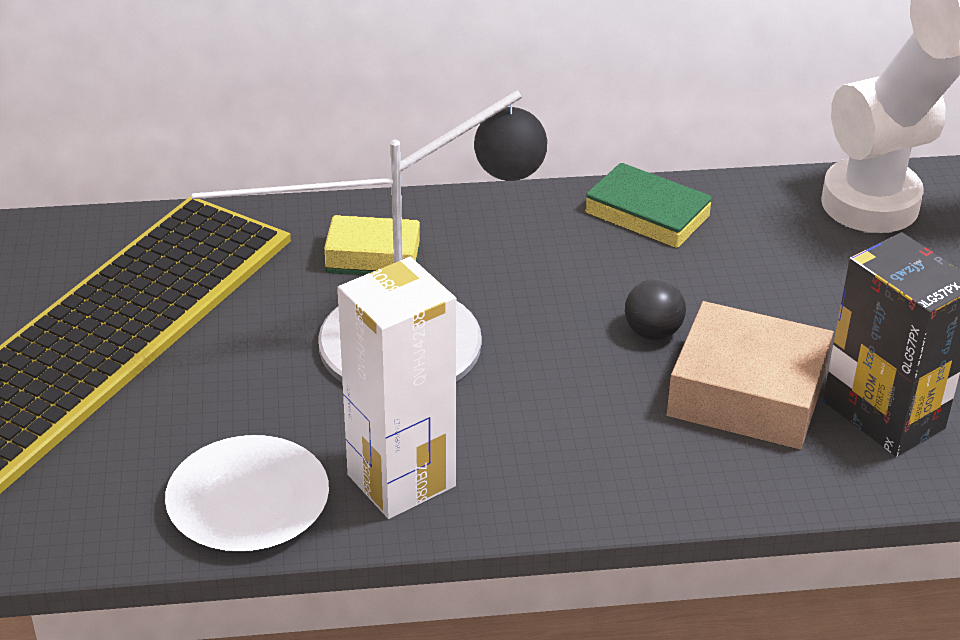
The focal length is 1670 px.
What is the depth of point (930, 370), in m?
1.45
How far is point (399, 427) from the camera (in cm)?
137.5
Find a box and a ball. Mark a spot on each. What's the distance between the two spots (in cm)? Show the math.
Box: at (750, 374), depth ≈ 150.7 cm
Ball: at (511, 144), depth ≈ 148.0 cm
Offset in the image plane ≈ 29.8 cm
Depth offset = 150.7 - 148.0 = 2.7 cm
Total distance = √(offset in the image plane² + depth offset²) = √(29.8² + 2.7²) = 29.9 cm
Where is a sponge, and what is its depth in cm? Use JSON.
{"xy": [366, 244], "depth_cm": 168.5}
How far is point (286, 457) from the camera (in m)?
1.48
